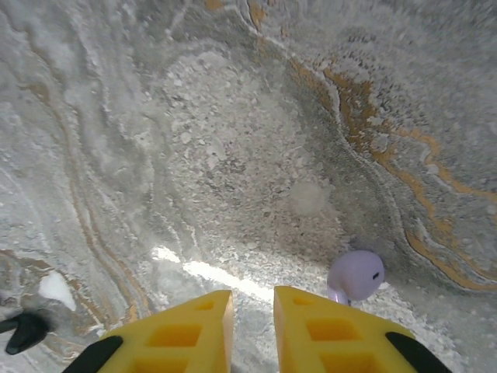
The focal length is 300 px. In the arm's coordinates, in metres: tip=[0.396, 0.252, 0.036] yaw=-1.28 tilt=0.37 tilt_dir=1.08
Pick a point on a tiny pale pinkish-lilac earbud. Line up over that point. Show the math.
Tiny pale pinkish-lilac earbud: pixel (356, 275)
Where the gripper would land: (267, 272)
Gap right in the picture ≈ 0.031 m
Gap up in the picture ≈ 0.005 m
Picture right, in the arm's axes = (cos(yaw), sin(yaw)) = (cos(-1.28), sin(-1.28)) = (0.287, -0.958)
Picture up, in the arm's axes = (-sin(yaw), cos(yaw)) = (0.958, 0.287)
Move = gap right * picture right + gap up * picture up = 0.031 * (0.287, -0.958) + 0.005 * (0.958, 0.287) = (0.014, -0.028) m
New position = tip + move = (0.396, 0.252) + (0.014, -0.028) = (0.410, 0.224) m
Distance to move = sqrt(0.014^2 + (-0.028)^2) = 0.031 m
Lined up to begin with (within 0.02 m)? 0.031 >= 0.02, so no
